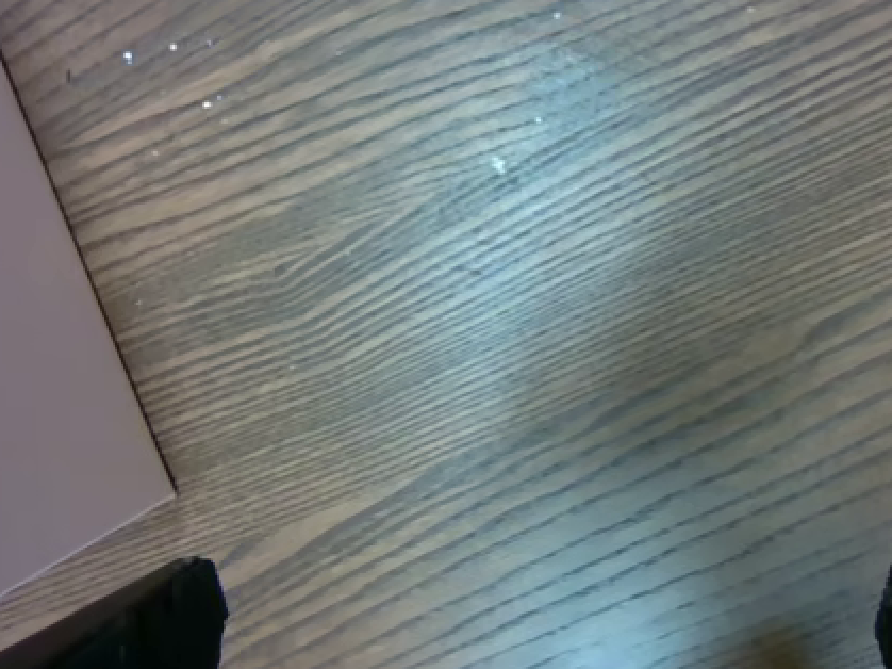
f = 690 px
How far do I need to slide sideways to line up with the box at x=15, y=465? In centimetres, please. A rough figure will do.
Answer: 16 centimetres left
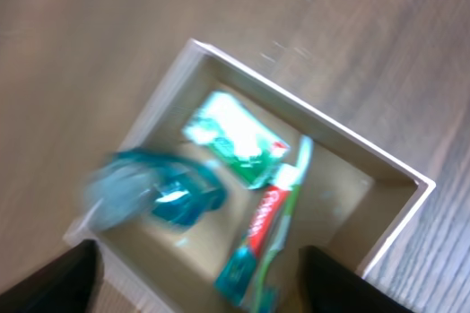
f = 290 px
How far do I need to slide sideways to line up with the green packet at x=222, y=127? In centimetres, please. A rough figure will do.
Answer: 2 centimetres right
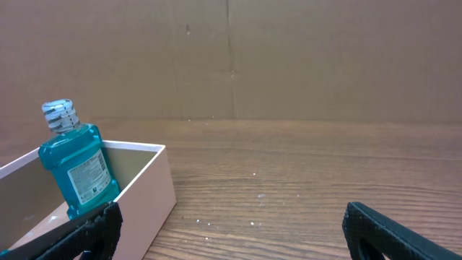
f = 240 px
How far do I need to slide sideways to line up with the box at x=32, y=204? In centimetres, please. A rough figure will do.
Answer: 28 centimetres left
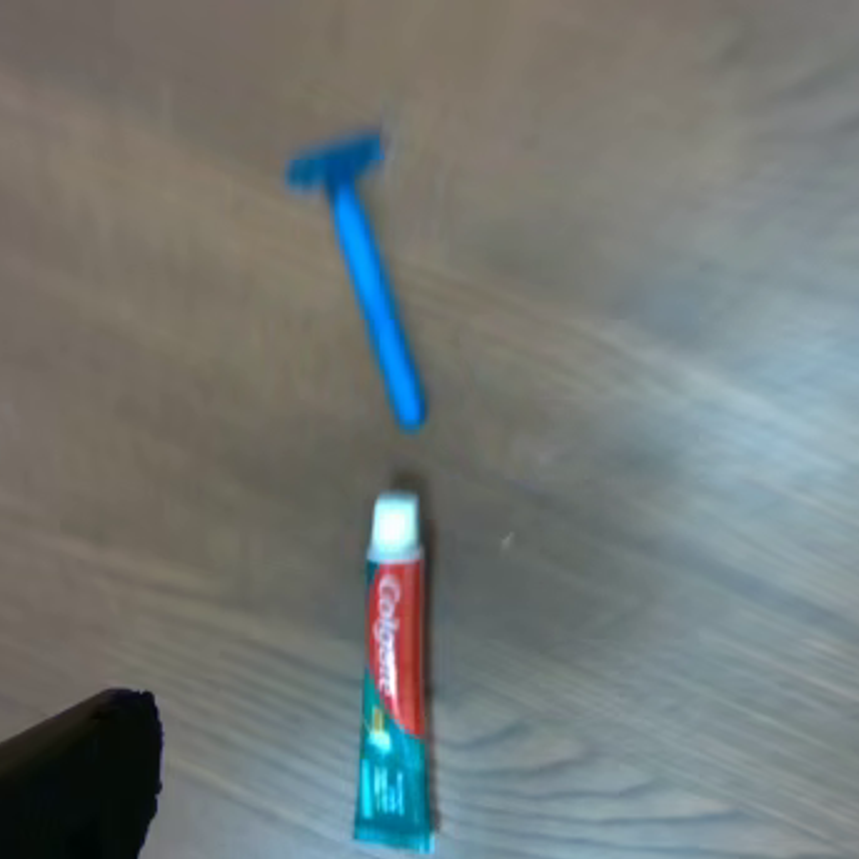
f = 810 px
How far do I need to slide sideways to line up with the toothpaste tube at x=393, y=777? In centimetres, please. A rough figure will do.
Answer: 6 centimetres left
